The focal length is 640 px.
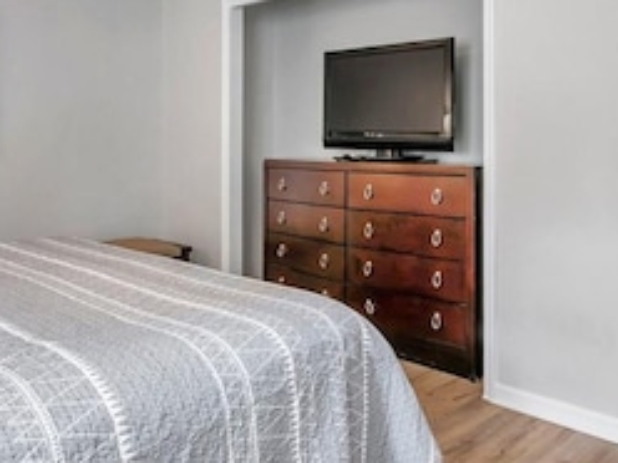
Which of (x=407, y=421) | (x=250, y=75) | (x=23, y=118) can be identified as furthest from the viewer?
(x=250, y=75)

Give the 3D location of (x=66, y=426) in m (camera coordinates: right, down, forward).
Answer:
(-0.47, 0.36, 1.26)

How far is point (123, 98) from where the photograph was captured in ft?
14.5

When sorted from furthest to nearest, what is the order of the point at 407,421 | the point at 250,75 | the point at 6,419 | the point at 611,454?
the point at 250,75 > the point at 611,454 > the point at 407,421 > the point at 6,419

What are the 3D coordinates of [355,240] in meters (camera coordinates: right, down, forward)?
(0.25, 0.02, 3.81)

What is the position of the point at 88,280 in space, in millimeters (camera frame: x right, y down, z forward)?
(-753, 151, 2176)

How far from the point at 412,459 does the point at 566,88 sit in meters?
1.64

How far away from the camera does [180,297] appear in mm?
1962

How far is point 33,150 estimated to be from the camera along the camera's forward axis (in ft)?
13.0

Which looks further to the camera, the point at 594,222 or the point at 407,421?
the point at 594,222

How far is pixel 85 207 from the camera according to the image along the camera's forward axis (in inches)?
170

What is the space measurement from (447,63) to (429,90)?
0.59 feet

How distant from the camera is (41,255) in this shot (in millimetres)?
2619

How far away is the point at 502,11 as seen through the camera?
2.86 metres

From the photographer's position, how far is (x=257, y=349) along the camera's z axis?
1643mm

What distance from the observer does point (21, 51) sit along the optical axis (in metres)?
3.80

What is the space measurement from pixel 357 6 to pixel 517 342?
7.65ft

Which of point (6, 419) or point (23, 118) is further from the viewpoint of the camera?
point (23, 118)

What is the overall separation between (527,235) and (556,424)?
2.57 ft

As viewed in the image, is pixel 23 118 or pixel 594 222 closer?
pixel 594 222

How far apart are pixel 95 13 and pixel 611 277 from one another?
345 cm

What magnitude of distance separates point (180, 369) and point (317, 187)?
2560 mm

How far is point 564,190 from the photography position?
2793 millimetres
